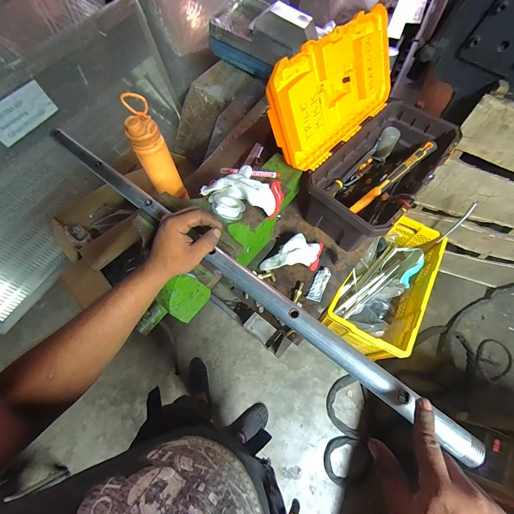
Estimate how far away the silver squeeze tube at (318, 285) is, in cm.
61.9
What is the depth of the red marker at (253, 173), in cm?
56.5
